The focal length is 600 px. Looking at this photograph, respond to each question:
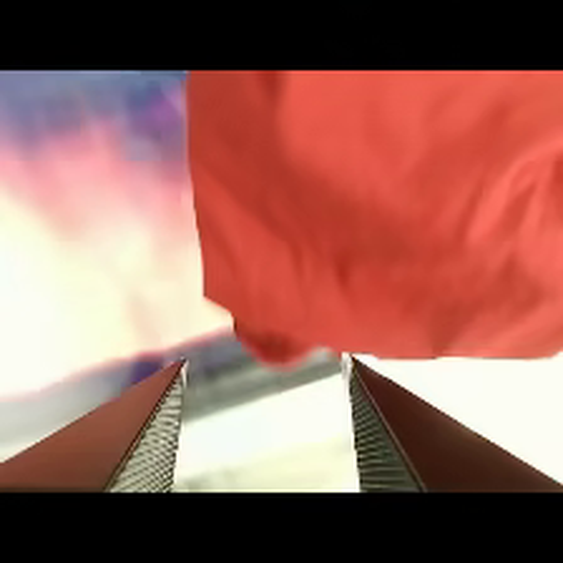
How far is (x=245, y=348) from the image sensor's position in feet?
1.259

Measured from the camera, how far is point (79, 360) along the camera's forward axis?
37.5 cm

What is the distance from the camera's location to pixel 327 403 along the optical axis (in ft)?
1.329

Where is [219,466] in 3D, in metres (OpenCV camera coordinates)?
(-0.030, 0.124, 0.426)

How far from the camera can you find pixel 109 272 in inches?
13.81

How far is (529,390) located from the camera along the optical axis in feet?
1.373

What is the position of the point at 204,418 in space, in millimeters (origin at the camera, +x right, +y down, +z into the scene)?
(-39, 86, 405)

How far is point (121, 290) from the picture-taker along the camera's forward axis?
357mm

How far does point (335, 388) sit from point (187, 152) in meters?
0.183

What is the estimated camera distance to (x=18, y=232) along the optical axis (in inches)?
13.01

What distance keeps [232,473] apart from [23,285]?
0.196 meters

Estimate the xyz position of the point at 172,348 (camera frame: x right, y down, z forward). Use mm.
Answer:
(-56, 36, 378)

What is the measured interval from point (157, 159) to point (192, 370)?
5.44 inches

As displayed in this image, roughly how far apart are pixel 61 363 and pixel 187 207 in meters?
0.129

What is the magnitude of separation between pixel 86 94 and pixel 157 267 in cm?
10.3

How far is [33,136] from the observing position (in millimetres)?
306

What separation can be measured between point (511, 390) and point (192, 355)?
22.1 centimetres

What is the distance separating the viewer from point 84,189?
12.75 inches
